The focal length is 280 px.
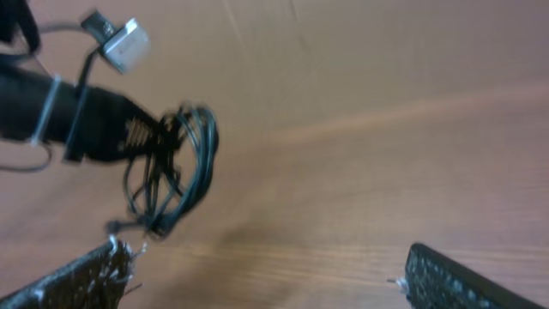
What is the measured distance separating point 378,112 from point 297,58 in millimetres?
211

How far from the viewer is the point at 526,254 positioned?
0.266 metres

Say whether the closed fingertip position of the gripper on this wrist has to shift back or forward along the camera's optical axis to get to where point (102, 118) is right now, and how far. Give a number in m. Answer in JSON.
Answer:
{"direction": "forward", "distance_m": 0.144}

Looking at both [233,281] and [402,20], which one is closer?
[233,281]

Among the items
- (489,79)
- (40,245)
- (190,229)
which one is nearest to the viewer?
(190,229)

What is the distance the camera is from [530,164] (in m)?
0.346

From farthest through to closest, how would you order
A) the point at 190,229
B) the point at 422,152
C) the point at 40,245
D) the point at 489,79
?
the point at 40,245
the point at 489,79
the point at 190,229
the point at 422,152

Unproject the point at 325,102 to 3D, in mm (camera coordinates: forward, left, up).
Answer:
(656, -126, 119)

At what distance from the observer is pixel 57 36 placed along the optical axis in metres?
0.789

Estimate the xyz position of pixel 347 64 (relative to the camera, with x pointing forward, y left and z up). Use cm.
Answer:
(59.2, -16.1, 18.8)

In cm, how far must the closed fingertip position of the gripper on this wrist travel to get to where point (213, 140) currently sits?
17.3

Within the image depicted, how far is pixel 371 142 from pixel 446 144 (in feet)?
0.385

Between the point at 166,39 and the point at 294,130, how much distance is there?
387 mm

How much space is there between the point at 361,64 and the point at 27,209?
1024 millimetres

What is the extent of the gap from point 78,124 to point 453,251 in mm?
378

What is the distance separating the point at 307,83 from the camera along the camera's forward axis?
64.3 centimetres

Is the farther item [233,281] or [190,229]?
[190,229]

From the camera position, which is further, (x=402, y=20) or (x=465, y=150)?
(x=402, y=20)

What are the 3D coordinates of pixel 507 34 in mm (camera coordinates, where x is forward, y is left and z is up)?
(483, -411, 207)

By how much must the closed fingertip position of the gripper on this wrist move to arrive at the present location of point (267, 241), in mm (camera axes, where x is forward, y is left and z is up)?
(306, 7, -92)

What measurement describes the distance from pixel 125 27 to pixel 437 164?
42.7 centimetres

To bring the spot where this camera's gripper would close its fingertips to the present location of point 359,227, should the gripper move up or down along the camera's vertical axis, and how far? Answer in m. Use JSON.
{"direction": "down", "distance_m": 0.061}

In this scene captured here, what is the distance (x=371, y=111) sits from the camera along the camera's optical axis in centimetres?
59.9

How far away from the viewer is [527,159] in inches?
13.93

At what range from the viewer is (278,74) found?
65.0cm

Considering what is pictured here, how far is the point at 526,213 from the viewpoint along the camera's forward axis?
298 millimetres

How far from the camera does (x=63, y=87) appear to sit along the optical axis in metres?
0.226
